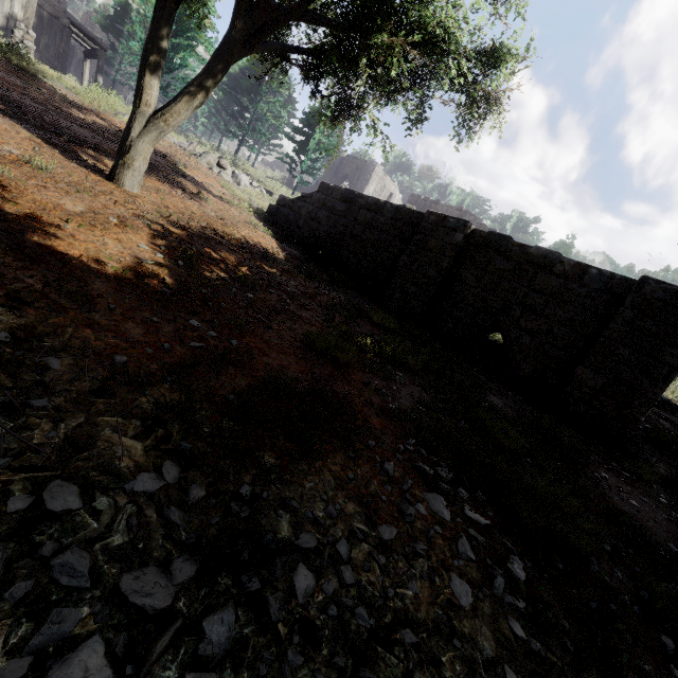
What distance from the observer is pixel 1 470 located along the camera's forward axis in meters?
1.71

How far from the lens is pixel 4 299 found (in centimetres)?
266

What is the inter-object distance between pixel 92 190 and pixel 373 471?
6230 mm

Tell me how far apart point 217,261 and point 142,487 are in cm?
479

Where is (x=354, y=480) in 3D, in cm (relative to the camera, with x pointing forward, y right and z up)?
(285, 13, -119)

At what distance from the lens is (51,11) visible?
20938 millimetres

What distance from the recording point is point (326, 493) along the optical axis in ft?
8.49

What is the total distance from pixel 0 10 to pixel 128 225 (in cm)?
2812

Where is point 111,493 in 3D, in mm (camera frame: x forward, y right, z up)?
(1874, -1256, -852)

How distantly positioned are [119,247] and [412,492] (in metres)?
4.48

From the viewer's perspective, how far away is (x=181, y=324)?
12.2 feet

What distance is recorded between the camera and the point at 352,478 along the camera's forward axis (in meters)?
2.83

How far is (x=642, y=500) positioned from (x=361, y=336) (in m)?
4.84

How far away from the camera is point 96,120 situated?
36.6 ft

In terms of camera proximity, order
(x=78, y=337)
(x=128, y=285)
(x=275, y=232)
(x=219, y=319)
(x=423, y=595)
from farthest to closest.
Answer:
(x=275, y=232)
(x=219, y=319)
(x=128, y=285)
(x=78, y=337)
(x=423, y=595)

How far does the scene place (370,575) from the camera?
2141mm

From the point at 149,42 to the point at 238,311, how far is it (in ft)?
17.4

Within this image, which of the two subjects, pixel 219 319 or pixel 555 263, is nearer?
pixel 219 319

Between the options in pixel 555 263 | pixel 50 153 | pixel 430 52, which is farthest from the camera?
pixel 555 263

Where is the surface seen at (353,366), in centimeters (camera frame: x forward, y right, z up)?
(489, 21, -39)

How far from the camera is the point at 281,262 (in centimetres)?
843

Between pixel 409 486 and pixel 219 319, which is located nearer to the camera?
pixel 409 486

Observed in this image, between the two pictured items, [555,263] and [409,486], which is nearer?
[409,486]
